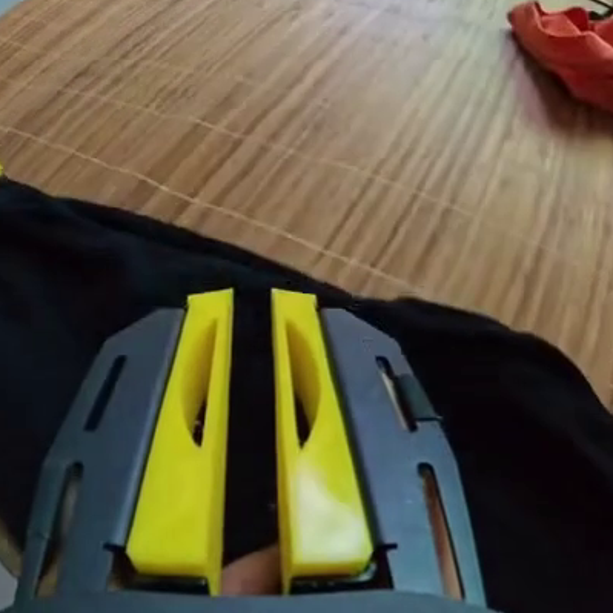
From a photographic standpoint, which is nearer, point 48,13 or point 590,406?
point 590,406

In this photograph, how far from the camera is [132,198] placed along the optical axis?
0.44 meters

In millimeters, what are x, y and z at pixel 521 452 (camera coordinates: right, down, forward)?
(149, 97, 265)

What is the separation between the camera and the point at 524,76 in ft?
1.61

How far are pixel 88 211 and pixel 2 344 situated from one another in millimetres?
162

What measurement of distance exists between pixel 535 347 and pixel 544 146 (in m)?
0.28

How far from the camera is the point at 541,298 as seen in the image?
0.35 m

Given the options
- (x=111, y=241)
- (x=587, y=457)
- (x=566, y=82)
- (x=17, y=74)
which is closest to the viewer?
(x=587, y=457)

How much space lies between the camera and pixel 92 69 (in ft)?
1.88

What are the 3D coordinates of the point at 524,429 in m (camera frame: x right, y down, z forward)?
(0.152, 0.082, 0.270)

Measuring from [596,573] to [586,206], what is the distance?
1.118 feet

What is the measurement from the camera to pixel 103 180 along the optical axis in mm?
455

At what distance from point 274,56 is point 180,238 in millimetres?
337

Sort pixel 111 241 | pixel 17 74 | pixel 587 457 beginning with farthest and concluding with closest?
pixel 17 74 > pixel 111 241 > pixel 587 457

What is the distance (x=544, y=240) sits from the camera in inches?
14.85

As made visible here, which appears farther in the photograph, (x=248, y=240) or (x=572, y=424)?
(x=248, y=240)

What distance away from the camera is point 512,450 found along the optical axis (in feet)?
0.87

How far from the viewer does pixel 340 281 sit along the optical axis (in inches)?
14.55

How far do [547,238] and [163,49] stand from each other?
594 mm

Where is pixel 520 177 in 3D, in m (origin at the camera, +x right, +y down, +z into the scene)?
(0.226, -0.134, 0.413)

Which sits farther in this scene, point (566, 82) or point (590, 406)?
point (566, 82)

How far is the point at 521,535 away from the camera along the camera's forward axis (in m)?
0.24

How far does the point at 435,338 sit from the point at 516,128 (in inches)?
12.27
